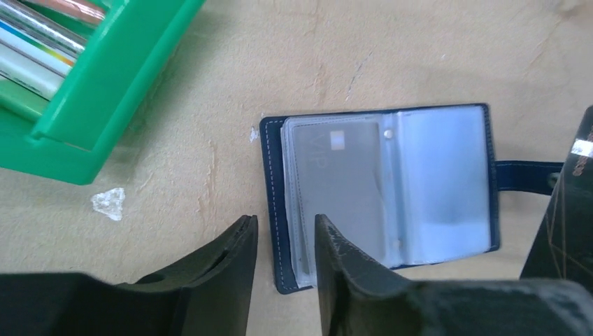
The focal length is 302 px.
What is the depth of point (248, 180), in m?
0.17
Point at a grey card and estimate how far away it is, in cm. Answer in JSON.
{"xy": [336, 189], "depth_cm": 17.7}
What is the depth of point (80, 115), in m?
0.12
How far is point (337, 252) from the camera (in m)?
0.09
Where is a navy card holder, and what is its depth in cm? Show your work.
Position in the image: (482, 176)
Endpoints: (407, 108), (422, 263)
Apparent size = √((422 − 407)² + (263 − 108)²) = 156 px
Real size ≈ 9.8 cm
Depth = focal length × real size ÷ apparent size = 302 × 9.8 ÷ 156 = 19.0 cm
